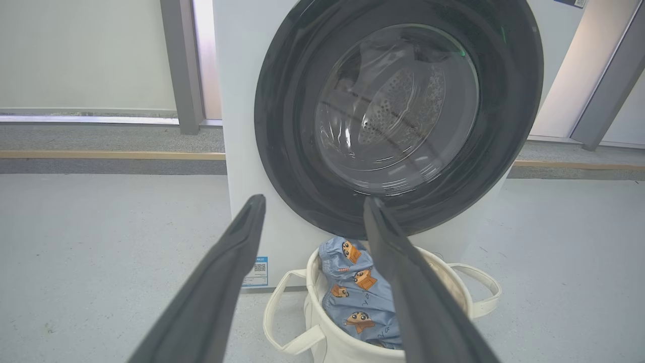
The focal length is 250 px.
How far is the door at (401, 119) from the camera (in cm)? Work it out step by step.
Physical size ~ 47.4 cm
Edges: (254, 119), (534, 119)
Size in pixels = 534 - 254 = 280 px
Depth = focal length * physical size / size in pixels = 250 * 47.4 / 280 = 42.3 cm
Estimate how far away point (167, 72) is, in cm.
115.1
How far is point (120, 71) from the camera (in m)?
1.120
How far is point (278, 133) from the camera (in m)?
0.394
